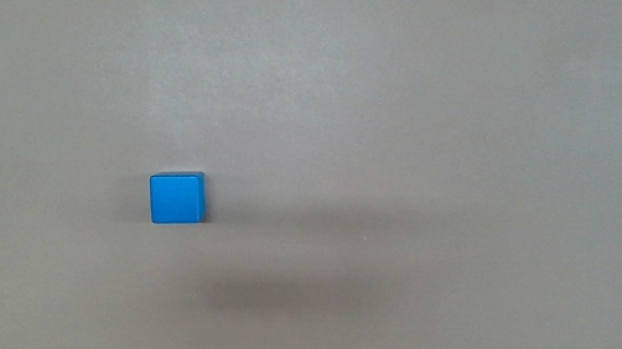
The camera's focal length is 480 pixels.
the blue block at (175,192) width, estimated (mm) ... 55
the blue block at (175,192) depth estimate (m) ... 0.491
